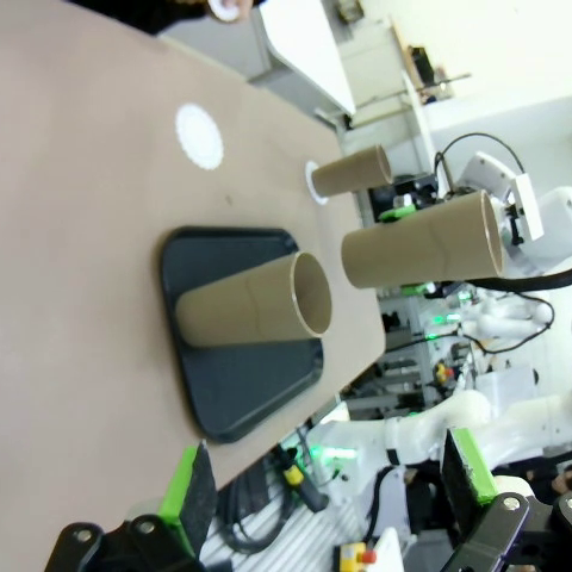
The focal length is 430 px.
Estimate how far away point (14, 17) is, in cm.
31.1
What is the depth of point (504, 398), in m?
2.24
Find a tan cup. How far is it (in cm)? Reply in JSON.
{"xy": [277, 300], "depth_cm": 39.2}
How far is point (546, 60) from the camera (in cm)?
339.6
